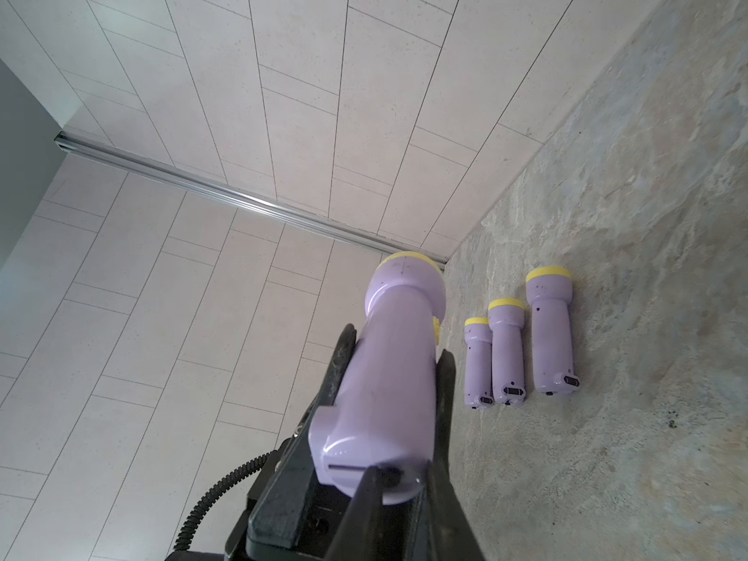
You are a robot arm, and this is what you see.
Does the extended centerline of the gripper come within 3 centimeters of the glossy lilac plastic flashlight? yes
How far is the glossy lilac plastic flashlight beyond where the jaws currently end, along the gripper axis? roughly 2.9 centimeters
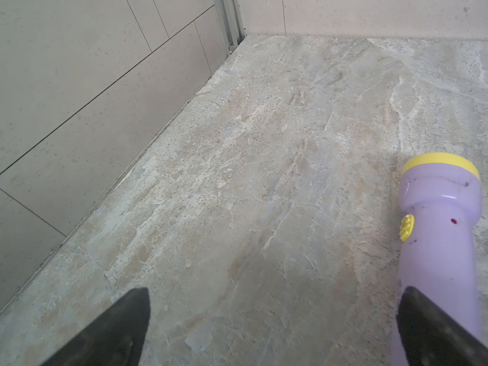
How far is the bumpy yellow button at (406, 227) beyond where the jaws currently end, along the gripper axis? roughly 5.7 centimeters
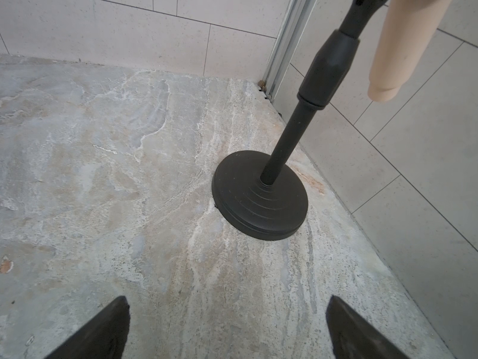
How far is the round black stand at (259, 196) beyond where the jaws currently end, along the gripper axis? roughly 13.9 centimeters
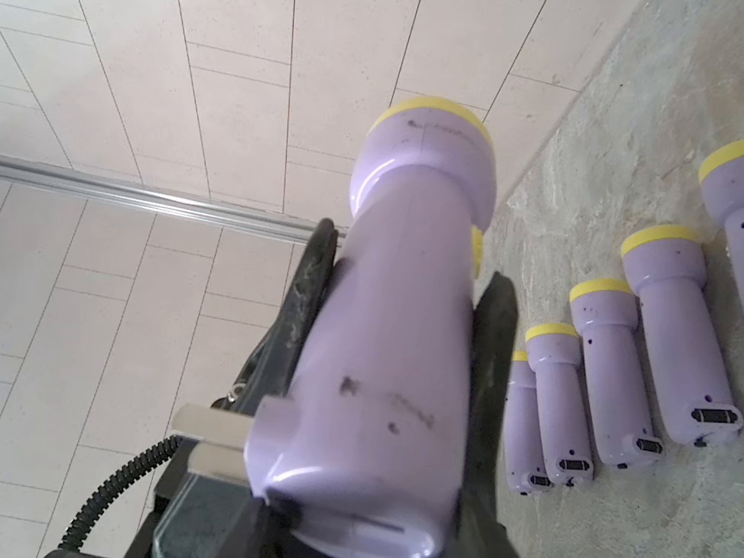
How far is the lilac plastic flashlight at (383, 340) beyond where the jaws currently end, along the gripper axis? roughly 3.0 centimeters
